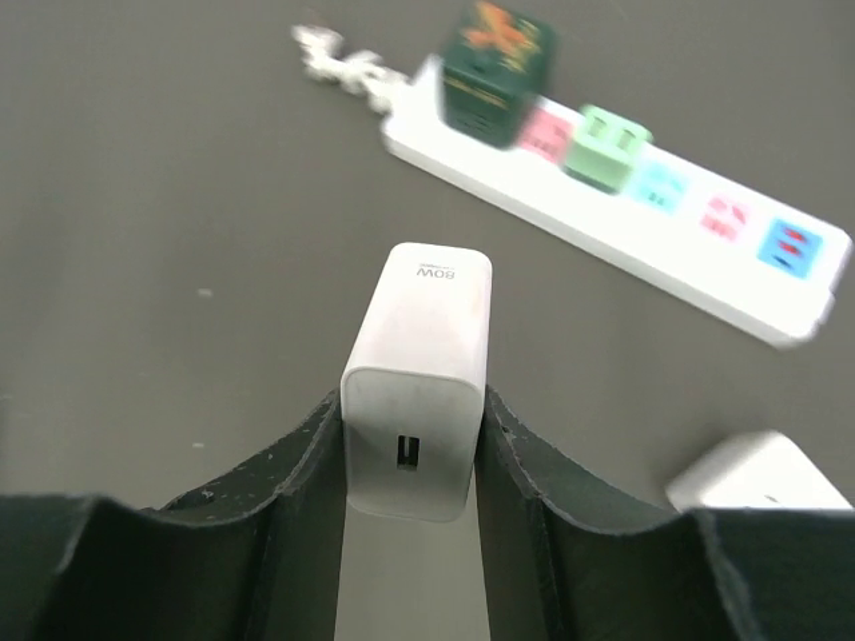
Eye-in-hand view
To tow the white power strip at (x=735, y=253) toward the nearer side edge of the picture, do you pull it left?
A) no B) yes
A
In a depth image where larger numbers mean farther from the camera, which would have the smaller value, the white power strip or the white plug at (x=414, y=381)?
A) the white plug B) the white power strip
A
Is the dark green cube adapter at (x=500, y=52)'s pixel column index in the image higher than the white power strip's?
A) yes B) no
B
In image coordinates where y increases downward, which object has the smaller y value: the dark green cube adapter or the white power strip?
A) the white power strip B) the dark green cube adapter
B
